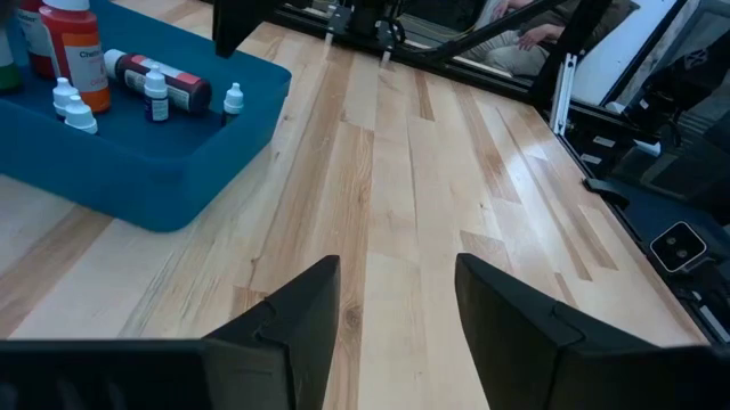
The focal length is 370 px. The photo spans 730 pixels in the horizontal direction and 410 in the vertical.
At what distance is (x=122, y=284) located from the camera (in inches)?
8.38

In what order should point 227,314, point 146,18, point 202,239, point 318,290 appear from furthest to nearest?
point 146,18 > point 202,239 > point 227,314 > point 318,290

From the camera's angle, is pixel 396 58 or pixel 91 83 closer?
pixel 91 83

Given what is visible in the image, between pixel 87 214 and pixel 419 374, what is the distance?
23.8 cm

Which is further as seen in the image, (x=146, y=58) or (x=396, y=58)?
(x=396, y=58)

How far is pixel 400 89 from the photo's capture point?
23.04 inches

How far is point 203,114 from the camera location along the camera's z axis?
0.36m

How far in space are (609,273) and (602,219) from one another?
0.353ft

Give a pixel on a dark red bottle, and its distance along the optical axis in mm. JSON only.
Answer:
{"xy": [195, 91], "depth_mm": 334}

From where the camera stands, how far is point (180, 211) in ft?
0.81

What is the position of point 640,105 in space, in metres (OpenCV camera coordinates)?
(0.556, -0.211, 0.746)

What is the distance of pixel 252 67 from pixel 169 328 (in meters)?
0.24

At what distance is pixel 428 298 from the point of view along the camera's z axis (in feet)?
0.90

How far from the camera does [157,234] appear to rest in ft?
0.80

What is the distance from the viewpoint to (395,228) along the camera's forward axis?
1.062ft

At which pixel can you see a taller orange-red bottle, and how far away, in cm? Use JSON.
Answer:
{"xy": [75, 56], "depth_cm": 28.0}

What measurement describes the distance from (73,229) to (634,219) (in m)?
0.58

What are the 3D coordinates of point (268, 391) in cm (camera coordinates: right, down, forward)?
(-1.4, 2.6, 5.2)

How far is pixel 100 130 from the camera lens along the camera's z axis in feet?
1.00
